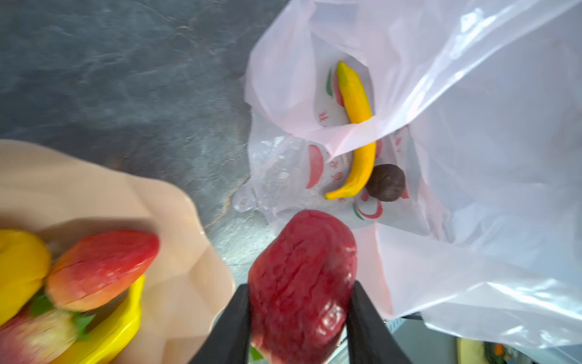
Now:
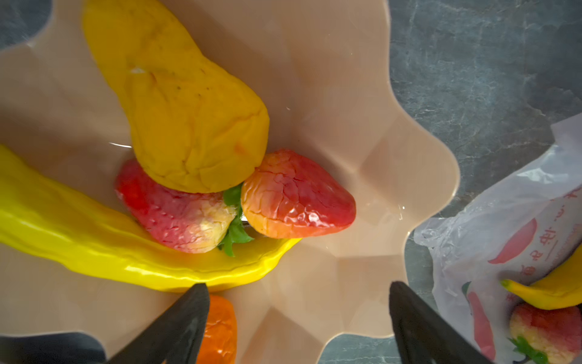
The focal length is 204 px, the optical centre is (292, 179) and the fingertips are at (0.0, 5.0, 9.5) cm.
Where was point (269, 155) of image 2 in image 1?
[55, 260]
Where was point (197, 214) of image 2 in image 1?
[20, 337]
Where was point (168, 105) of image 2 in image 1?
out of view
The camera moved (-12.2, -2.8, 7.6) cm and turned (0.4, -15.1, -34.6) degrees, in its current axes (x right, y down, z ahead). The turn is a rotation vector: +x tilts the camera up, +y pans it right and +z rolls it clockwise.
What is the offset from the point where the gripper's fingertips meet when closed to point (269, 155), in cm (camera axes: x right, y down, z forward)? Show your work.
In image 1: (55, 260)
Lens distortion: small
Without the rotation = (55, 260) rotated by (-0.4, 15.1, 34.6) degrees = (149, 141)
Shift in x = 149 − 269 = -120 px
Pixels from centre = 149 − 292 = -143 px
Depth = (focal length × move right − pixels from centre × move ahead) ÷ shift = (204 × (-12.2) − (-143) × 7.6) ÷ (-120) = (-2488.8 − (-1086.8)) ÷ (-120) = -1402 ÷ (-120) = 11.7 cm
Right of the camera = (x − centre x) × depth ÷ focal length = (269 − 292) × 11.7 ÷ 204 = -1.3 cm
Down from the camera = (y − centre y) × depth ÷ focal length = (155 − 179) × 11.7 ÷ 204 = -1.4 cm
Offset = (right, down, depth) − fingertips = (-1.3, -1.4, 11.7) − (0.0, 5.0, 9.5) = (-1.3, -6.4, 2.2) cm
Between the fingers? no
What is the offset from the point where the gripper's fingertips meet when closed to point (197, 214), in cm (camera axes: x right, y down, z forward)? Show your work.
In image 1: (20, 337)
Lens distortion: small
Without the rotation = (20, 337) rotated by (-0.4, 15.1, 34.6) degrees = (104, 175)
Shift in x = 104 − 197 = -93 px
Pixels from centre = 104 − 292 = -188 px
Depth = (focal length × move right − pixels from centre × move ahead) ÷ shift = (204 × (-12.2) − (-188) × 7.6) ÷ (-93) = (-2488.8 − (-1428.8)) ÷ (-93) = -1060 ÷ (-93) = 11.4 cm
Right of the camera ≈ -5.3 cm
Down from the camera ≈ 1.8 cm
Offset = (right, down, depth) − fingertips = (-5.3, 1.8, 11.4) − (0.0, 5.0, 9.5) = (-5.3, -3.2, 1.9) cm
Between the fingers? no
